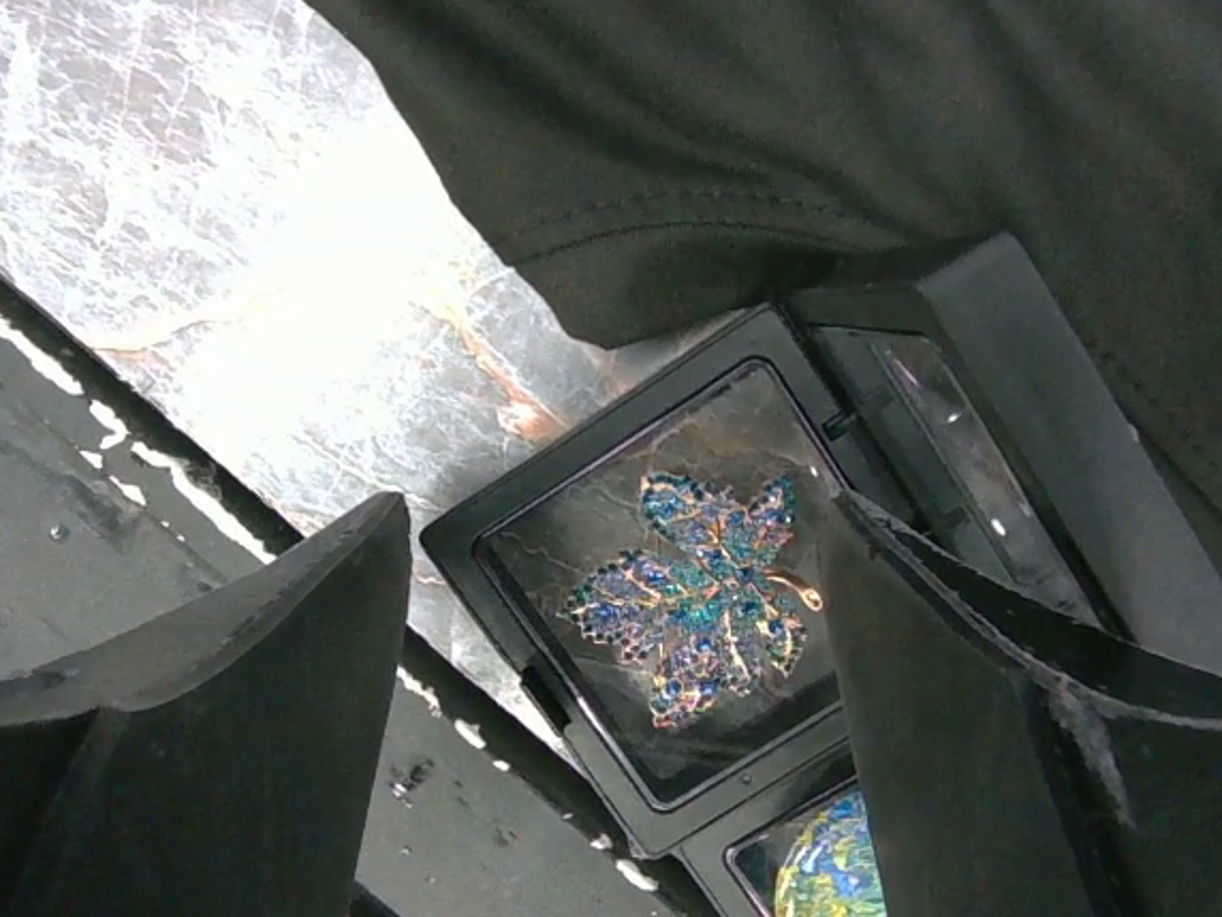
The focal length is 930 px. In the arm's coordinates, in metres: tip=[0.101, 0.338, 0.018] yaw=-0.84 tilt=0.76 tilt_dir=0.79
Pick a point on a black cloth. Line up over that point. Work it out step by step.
Black cloth: at (738, 88)
Going straight down, the gripper lands at: (615, 505)
Gap right in the picture ~ 0.019 m
Gap up in the picture ~ 0.065 m
Picture right, in the arm's axes = (cos(yaw), sin(yaw)) = (cos(-0.84), sin(-0.84)) = (0.667, -0.745)
Picture up, in the arm's axes = (-sin(yaw), cos(yaw)) = (0.745, 0.667)
Move = gap right * picture right + gap up * picture up = 0.019 * (0.667, -0.745) + 0.065 * (0.745, 0.667) = (0.061, 0.029) m
Target = tip + move = (0.101, 0.338) + (0.061, 0.029) = (0.162, 0.367) m
Distance to move = sqrt(0.061**2 + 0.029**2) = 0.068 m
Lined up already (within 0.02 m)? 0.068 >= 0.02, so no
